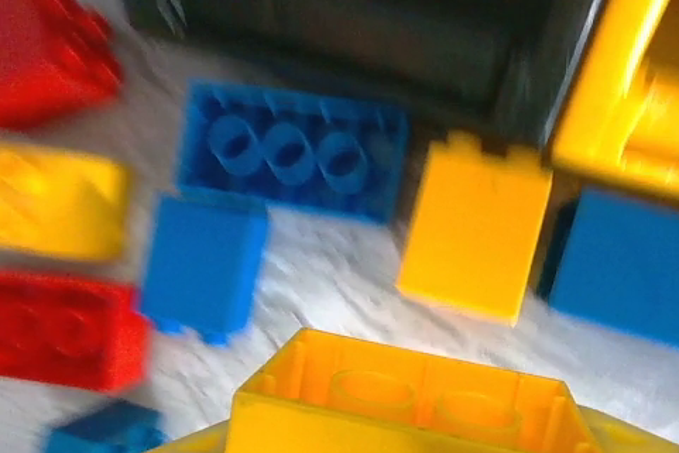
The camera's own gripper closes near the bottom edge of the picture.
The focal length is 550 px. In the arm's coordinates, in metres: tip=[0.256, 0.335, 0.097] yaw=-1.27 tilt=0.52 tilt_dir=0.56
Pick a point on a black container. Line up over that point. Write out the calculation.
Black container: at (475, 45)
Spot straight below the gripper: (409, 449)
Error right in the picture ≈ 0.012 m
Error up in the picture ≈ 0.082 m
Picture right, in the arm's axes = (cos(yaw), sin(yaw)) = (cos(-1.27), sin(-1.27)) = (0.296, -0.955)
Picture up, in the arm's axes = (-sin(yaw), cos(yaw)) = (0.955, 0.296)
Move = error right × picture right + error up × picture up = 0.012 × (0.296, -0.955) + 0.082 × (0.955, 0.296) = (0.082, 0.013) m
Target = tip + move = (0.256, 0.335) + (0.082, 0.013) = (0.338, 0.348) m
Distance to move = √(0.082² + 0.013²) = 0.083 m
Already lined up (within 0.02 m)? 0.083 ≥ 0.02, so no
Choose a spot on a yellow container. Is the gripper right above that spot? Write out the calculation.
Yellow container: at (665, 120)
Spot straight below the gripper: (409, 449)
Error right in the picture ≈ 0.054 m
Error up in the picture ≈ 0.064 m
Picture right, in the arm's axes = (cos(yaw), sin(yaw)) = (cos(-1.27), sin(-1.27)) = (0.296, -0.955)
Picture up, in the arm's axes = (-sin(yaw), cos(yaw)) = (0.955, 0.296)
Move = error right × picture right + error up × picture up = 0.054 × (0.296, -0.955) + 0.064 × (0.955, 0.296) = (0.077, -0.033) m
Target = tip + move = (0.256, 0.335) + (0.077, -0.033) = (0.333, 0.302) m
Distance to move = √(0.077² + (-0.033)²) = 0.084 m
Lined up (within 0.02 m)? 0.084 ≥ 0.02, so no
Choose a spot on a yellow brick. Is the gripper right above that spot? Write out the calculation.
Yellow brick: at (480, 205)
Spot straight below the gripper: (409, 449)
Error right in the picture ≈ 0.013 m
Error up in the picture ≈ 0.047 m
Picture right, in the arm's axes = (cos(yaw), sin(yaw)) = (cos(-1.27), sin(-1.27)) = (0.296, -0.955)
Picture up, in the arm's axes = (-sin(yaw), cos(yaw)) = (0.955, 0.296)
Move = error right × picture right + error up × picture up = 0.013 × (0.296, -0.955) + 0.047 × (0.955, 0.296) = (0.049, 0.001) m
Target = tip + move = (0.256, 0.335) + (0.049, 0.001) = (0.305, 0.336) m
Distance to move = √(0.049² + 0.001²) = 0.049 m
Lined up (within 0.02 m)? 0.049 ≥ 0.02, so no
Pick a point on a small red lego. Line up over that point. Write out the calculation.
Small red lego: at (31, 59)
Spot straight below the gripper: (409, 449)
Error right in the picture ≈ -0.113 m
Error up in the picture ≈ 0.093 m
Picture right, in the arm's axes = (cos(yaw), sin(yaw)) = (cos(-1.27), sin(-1.27)) = (0.296, -0.955)
Picture up, in the arm's axes = (-sin(yaw), cos(yaw)) = (0.955, 0.296)
Move = error right × picture right + error up × picture up = -0.113 × (0.296, -0.955) + 0.093 × (0.955, 0.296) = (0.055, 0.135) m
Target = tip + move = (0.256, 0.335) + (0.055, 0.135) = (0.311, 0.470) m
Distance to move = √(0.055² + 0.135²) = 0.146 m
Already lined up (within 0.02 m)? 0.146 ≥ 0.02, so no
